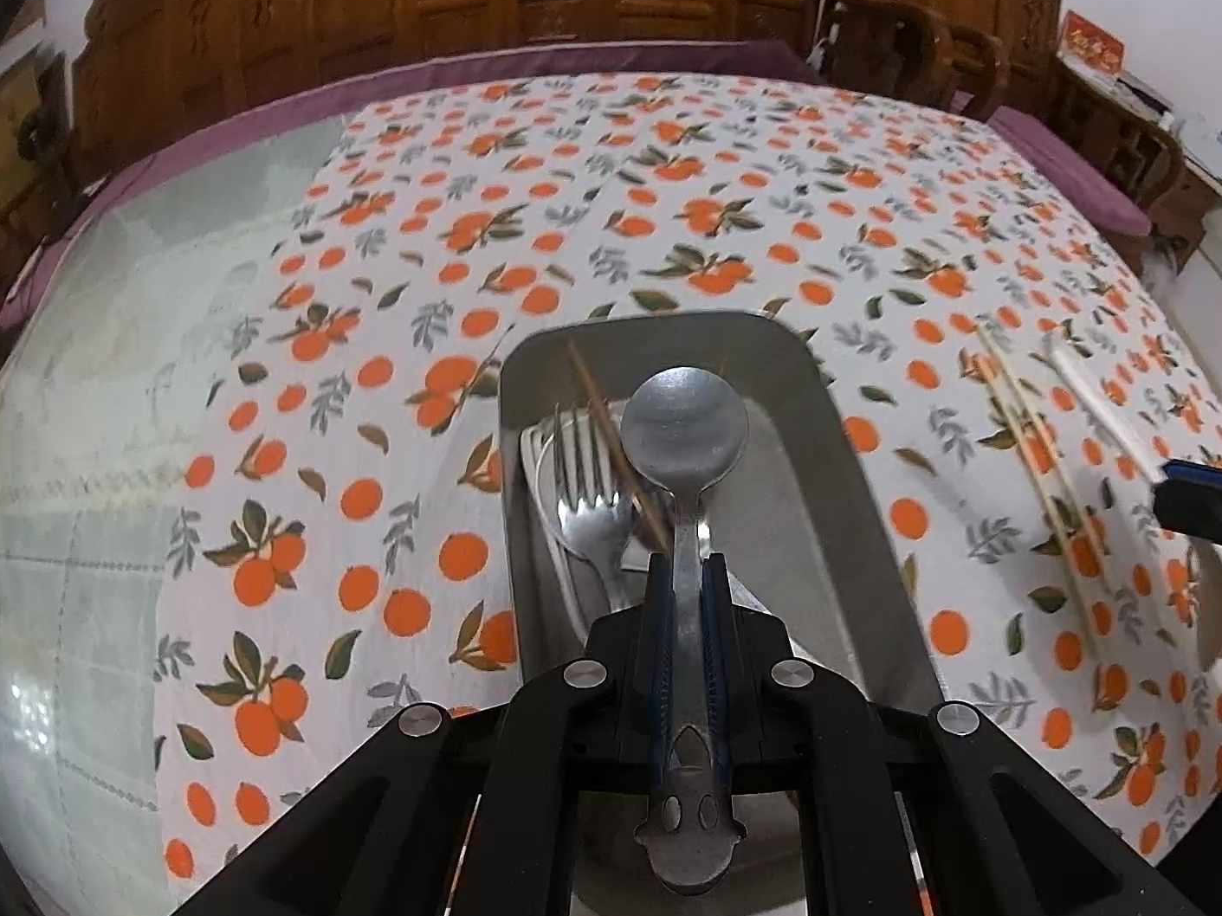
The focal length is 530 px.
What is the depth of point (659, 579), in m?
0.11
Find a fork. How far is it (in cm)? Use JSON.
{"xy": [594, 522], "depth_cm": 19.4}
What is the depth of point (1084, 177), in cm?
83.1
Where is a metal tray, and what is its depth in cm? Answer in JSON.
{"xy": [797, 522], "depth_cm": 22.6}
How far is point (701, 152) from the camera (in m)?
0.40
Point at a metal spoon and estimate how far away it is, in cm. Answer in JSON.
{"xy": [686, 421], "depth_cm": 16.4}
